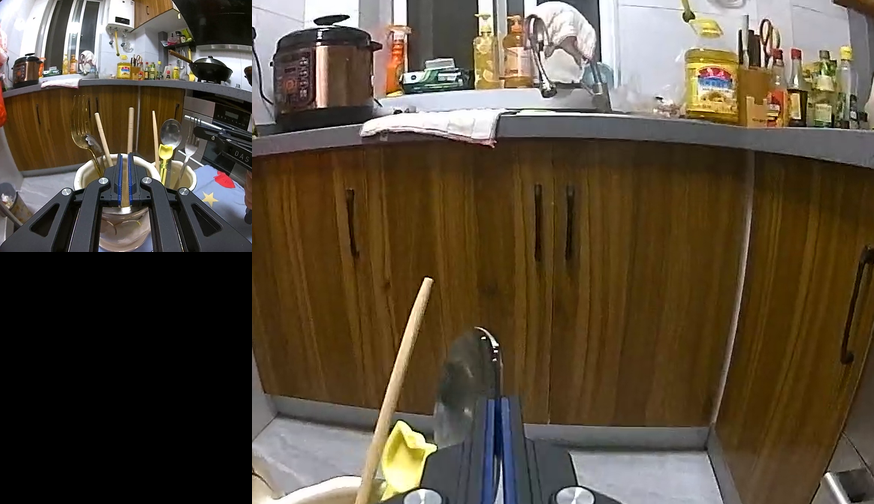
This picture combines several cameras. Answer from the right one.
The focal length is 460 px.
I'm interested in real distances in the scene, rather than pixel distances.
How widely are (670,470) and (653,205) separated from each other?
63.2cm

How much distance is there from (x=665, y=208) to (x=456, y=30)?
104.9cm

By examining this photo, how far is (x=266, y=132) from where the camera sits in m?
1.02

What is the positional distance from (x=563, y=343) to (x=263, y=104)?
1013 millimetres

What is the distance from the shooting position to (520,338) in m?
0.99

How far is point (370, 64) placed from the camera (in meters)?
1.06

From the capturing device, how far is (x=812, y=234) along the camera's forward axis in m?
0.64

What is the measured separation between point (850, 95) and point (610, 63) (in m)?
0.75

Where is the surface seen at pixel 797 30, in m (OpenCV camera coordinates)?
(0.676, -0.628, 1.077)

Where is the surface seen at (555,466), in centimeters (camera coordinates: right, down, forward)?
(-0.1, 4.4, 8.9)

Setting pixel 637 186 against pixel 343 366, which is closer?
pixel 637 186

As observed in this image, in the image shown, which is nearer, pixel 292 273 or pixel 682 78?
pixel 292 273

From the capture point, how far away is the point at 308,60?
909 mm

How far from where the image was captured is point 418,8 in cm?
145.1

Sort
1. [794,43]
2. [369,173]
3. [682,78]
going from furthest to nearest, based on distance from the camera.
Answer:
[682,78] → [794,43] → [369,173]

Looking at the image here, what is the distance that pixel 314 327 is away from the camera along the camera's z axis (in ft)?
3.26

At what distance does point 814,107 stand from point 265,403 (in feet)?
5.54

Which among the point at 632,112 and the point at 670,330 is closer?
the point at 670,330

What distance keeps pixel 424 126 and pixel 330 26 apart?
1.486 ft

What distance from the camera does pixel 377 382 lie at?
103.3cm

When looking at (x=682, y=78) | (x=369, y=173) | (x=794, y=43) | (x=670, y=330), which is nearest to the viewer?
(x=369, y=173)

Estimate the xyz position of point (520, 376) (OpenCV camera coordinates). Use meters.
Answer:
(-0.093, 0.282, 1.018)

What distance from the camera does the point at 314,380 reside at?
1.04 metres
